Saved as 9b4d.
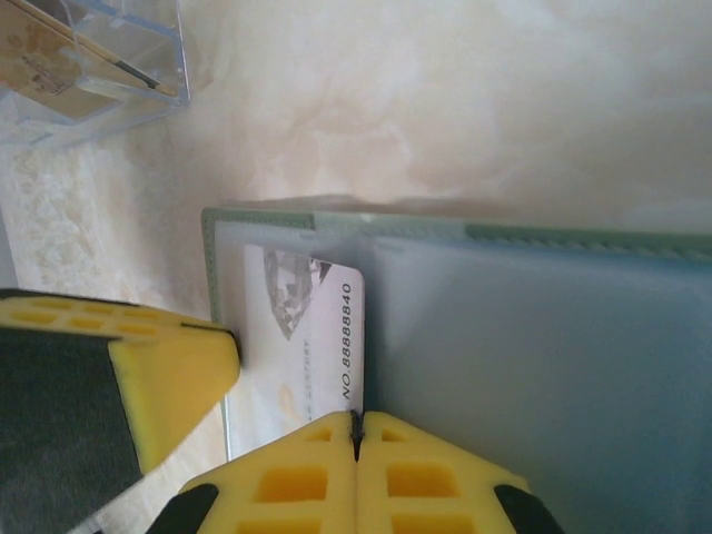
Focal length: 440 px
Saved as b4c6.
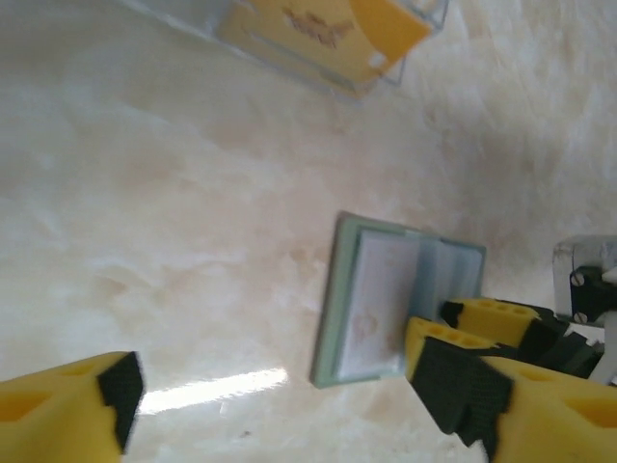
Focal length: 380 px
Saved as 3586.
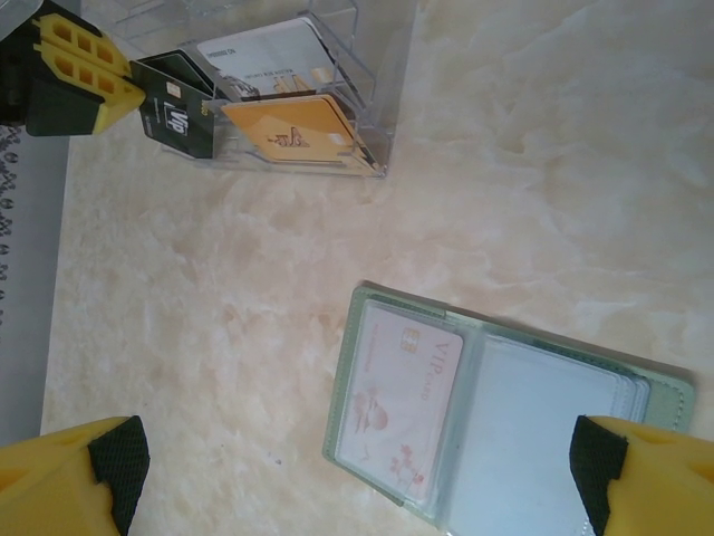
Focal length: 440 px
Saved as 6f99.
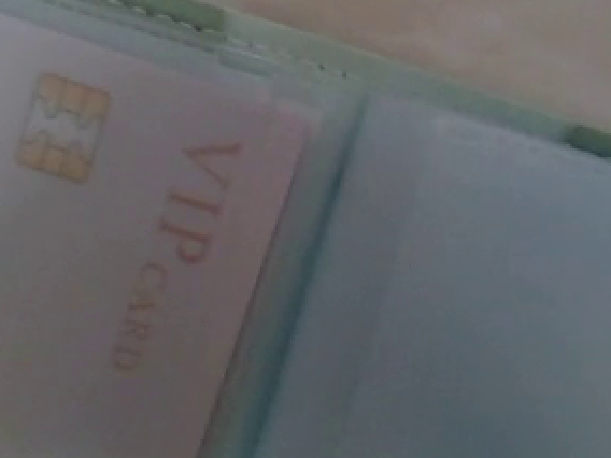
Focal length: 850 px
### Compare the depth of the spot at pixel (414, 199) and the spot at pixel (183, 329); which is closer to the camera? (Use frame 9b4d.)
The spot at pixel (414, 199).

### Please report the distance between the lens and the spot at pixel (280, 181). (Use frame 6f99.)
Around 10.1 cm.

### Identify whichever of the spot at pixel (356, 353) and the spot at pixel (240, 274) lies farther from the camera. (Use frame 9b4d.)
The spot at pixel (240, 274).

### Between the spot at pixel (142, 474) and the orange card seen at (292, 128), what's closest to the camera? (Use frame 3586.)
The spot at pixel (142, 474).

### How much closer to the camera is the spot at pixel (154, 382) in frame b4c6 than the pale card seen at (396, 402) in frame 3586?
5.1 cm.

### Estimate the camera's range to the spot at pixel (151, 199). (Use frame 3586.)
Around 41.0 cm.

